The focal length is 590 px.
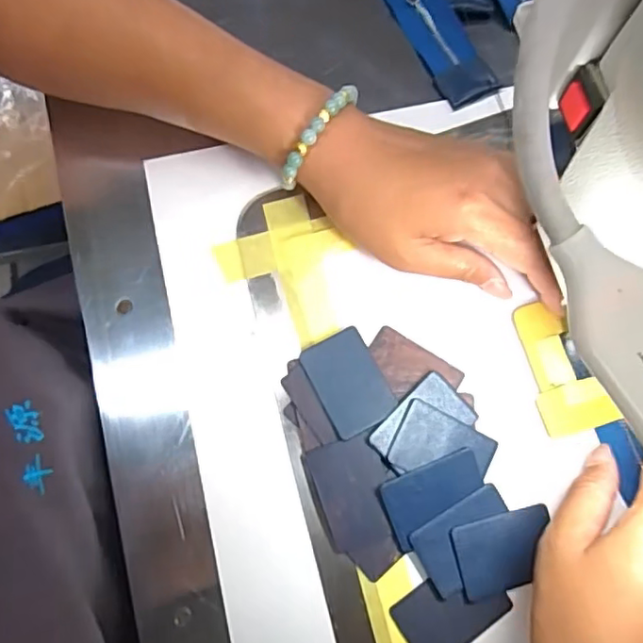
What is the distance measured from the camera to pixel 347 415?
0.990ft

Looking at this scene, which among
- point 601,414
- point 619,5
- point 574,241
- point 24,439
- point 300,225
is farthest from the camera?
point 300,225

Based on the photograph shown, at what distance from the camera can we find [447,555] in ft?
0.94

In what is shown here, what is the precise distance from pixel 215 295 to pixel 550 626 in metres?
0.22

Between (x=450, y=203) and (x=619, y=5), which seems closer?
(x=619, y=5)

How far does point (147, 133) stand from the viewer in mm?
339

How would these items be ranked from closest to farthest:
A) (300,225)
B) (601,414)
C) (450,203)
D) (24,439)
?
(24,439) → (450,203) → (601,414) → (300,225)

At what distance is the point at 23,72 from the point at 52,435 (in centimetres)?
19.8

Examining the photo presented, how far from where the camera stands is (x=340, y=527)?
290 millimetres

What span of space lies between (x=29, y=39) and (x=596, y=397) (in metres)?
0.34

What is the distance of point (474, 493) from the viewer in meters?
0.29

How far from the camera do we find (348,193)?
289 millimetres

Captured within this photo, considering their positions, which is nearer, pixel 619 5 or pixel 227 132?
pixel 619 5

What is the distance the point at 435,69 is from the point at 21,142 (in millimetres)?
338

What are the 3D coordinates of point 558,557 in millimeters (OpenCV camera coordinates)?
(98, 97, 238)

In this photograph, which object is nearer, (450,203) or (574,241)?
(574,241)

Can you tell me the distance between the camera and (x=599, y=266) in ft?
0.47

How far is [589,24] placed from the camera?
176 mm

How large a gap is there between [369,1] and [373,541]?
324 millimetres

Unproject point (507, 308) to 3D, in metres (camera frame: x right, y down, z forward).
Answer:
(0.103, -0.007, 0.320)

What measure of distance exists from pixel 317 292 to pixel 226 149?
10.3cm

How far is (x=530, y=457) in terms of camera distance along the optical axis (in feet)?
0.99

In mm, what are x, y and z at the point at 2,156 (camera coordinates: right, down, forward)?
(-258, -134, 486)
